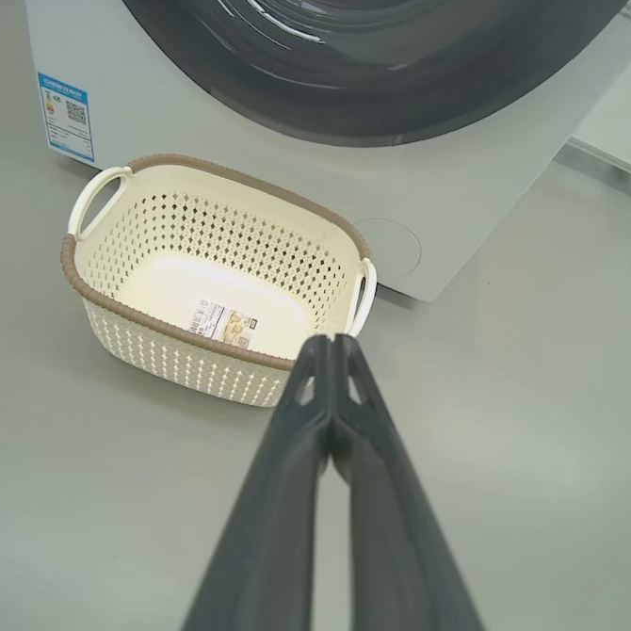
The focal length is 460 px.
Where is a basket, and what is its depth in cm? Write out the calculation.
Pixel: (294, 236)
Opposite edges: (174, 382), (251, 178)
Apparent size = sqrt((251 - 174)^2 + (382 - 178)^2) = 218 px
Actual size: about 24.4 cm
Distance = focal length * actual size / apparent size = 460 * 24.4 / 218 = 51.5 cm
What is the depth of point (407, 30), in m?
0.411
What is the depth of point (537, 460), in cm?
59.1
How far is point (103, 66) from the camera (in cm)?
51.1
